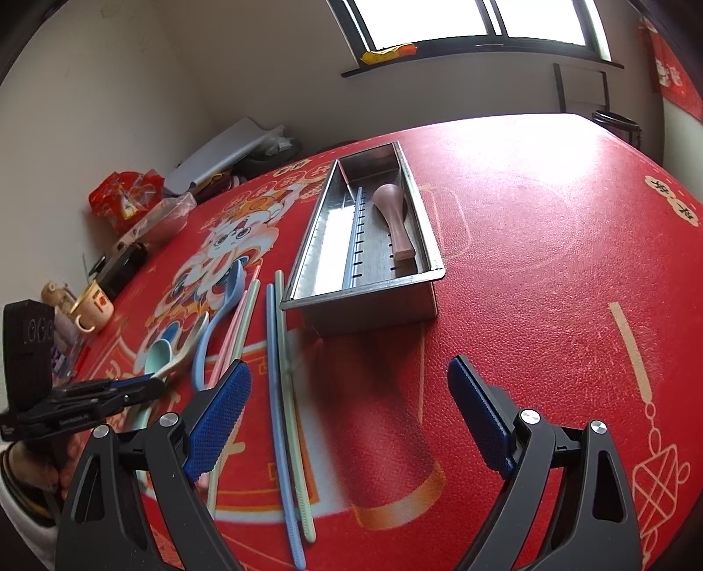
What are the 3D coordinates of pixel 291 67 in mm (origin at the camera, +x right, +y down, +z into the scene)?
(-253, -1058, 930)

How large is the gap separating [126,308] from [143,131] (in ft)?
3.06

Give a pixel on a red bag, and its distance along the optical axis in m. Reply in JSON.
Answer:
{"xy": [123, 197], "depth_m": 0.622}

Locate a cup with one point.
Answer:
[94,307]

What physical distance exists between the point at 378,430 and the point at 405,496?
39mm

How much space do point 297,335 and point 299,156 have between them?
1.30 metres

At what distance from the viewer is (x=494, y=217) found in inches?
8.24

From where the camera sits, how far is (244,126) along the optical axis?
1127 mm

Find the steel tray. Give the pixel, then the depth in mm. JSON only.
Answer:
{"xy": [307, 245], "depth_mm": 201}

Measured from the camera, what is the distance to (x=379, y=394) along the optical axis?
142mm

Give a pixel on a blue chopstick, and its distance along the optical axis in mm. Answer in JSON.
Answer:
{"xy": [353, 237], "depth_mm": 261}

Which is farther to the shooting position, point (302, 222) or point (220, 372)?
point (302, 222)

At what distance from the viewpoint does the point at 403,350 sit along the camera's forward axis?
6.17 inches

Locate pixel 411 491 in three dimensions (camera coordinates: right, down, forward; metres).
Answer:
(0.030, 0.092, 0.098)

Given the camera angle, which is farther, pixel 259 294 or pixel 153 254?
pixel 153 254

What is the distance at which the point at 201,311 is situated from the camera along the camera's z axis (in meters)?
0.28

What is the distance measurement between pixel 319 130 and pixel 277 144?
0.873ft

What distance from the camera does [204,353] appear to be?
7.78 inches

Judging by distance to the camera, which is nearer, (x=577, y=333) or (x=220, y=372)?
(x=577, y=333)

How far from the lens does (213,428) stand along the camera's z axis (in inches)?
3.02

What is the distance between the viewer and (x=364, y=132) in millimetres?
1134

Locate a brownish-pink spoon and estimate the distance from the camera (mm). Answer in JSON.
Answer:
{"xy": [393, 219], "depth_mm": 244}
